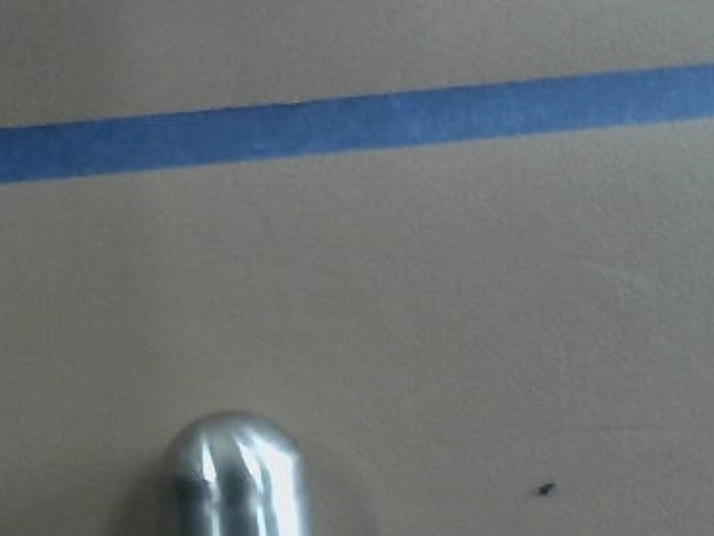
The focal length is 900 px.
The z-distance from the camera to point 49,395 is 15.1 centimeters.
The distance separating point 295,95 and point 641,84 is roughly 6.2 centimeters.
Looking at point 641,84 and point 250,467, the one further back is point 641,84.
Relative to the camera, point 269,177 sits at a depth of 15.9 centimeters.
